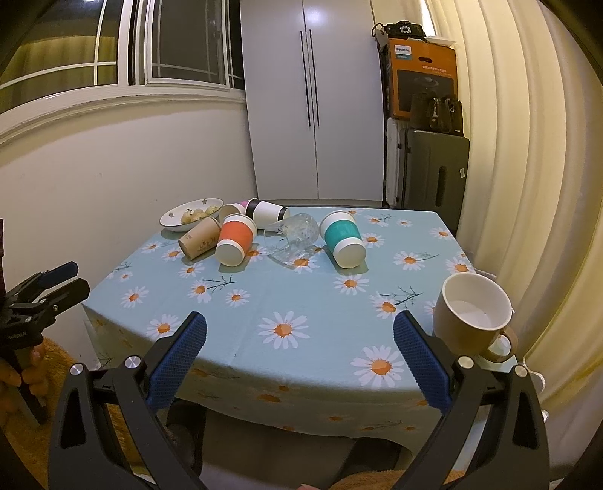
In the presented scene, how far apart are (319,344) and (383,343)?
0.080 metres

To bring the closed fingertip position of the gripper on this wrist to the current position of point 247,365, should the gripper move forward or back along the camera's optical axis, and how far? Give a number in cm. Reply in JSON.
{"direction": "forward", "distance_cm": 11.8}

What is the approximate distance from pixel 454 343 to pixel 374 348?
98 millimetres

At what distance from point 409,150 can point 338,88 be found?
2.356ft

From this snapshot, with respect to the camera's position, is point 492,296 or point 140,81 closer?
point 492,296

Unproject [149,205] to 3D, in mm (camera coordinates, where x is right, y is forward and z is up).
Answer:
(-643, 835, 196)

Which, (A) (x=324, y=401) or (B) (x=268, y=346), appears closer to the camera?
(A) (x=324, y=401)

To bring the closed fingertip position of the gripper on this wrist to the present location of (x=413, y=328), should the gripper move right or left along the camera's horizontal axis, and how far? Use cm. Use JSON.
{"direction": "right", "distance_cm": 4.9}

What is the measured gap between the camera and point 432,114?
2.908ft

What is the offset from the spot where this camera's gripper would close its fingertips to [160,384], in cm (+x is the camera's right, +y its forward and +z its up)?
(-5.0, -6.8, -1.1)

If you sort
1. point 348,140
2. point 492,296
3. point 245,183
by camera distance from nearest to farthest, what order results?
1. point 492,296
2. point 348,140
3. point 245,183

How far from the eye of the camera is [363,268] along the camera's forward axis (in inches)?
15.45

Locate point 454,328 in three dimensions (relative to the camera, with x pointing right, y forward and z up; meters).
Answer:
(0.167, 0.196, -0.083)

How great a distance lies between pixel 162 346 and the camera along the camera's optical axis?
75 millimetres

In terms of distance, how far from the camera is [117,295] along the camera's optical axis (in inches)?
14.37

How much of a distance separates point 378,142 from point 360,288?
1.477 metres

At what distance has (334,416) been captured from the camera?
0.260 metres

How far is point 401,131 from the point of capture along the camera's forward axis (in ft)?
3.742

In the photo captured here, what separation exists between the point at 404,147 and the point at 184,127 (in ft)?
3.938

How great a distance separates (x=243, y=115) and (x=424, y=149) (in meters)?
1.330

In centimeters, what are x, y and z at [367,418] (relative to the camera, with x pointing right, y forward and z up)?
(9.5, 24.7, -23.2)

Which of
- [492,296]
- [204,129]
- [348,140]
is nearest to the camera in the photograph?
[492,296]

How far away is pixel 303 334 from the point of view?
283 millimetres

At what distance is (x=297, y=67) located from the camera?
127.9 centimetres

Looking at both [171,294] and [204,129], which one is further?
[204,129]

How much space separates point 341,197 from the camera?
176.3 centimetres

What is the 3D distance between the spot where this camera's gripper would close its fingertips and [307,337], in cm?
16.7
